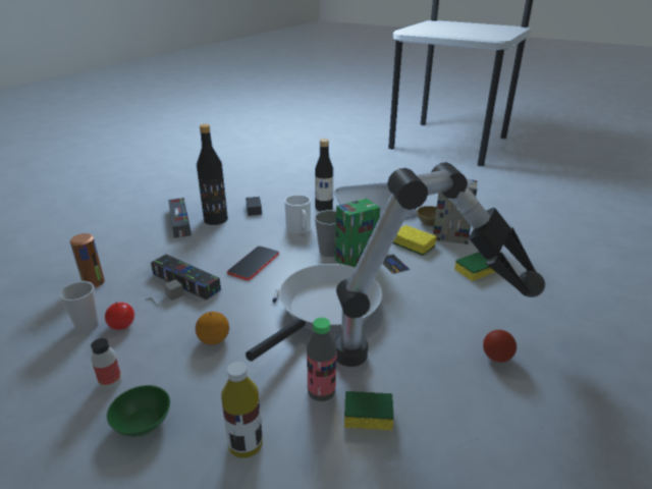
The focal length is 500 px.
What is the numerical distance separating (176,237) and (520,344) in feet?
3.19

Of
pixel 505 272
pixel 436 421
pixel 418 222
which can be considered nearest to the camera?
pixel 436 421

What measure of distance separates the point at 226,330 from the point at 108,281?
41.8 centimetres

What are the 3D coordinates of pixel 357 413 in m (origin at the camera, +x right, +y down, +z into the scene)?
(0.055, 0.296, 0.884)

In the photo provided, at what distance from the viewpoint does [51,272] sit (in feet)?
4.33

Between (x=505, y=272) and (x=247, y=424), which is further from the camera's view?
(x=505, y=272)

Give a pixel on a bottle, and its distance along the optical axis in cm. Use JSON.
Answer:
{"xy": [321, 362], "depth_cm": 90.0}

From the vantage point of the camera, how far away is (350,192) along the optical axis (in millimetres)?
1752

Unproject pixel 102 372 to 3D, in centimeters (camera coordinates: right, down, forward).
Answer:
(-42.1, 24.1, 94.8)

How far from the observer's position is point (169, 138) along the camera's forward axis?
2.24 m

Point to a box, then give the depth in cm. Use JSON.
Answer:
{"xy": [186, 276], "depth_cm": 123.9}

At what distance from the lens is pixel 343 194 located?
1737 mm

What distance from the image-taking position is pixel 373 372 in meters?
1.02

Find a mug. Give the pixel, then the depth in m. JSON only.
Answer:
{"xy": [297, 213], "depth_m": 1.468}

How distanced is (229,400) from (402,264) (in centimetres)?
70.4

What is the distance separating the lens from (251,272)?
1.31 metres

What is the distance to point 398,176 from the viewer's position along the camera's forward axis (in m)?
0.87

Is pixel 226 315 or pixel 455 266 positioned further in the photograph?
pixel 455 266

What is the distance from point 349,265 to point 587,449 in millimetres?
672

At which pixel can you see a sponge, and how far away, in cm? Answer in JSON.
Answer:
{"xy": [473, 267], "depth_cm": 129.4}

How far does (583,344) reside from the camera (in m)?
1.09
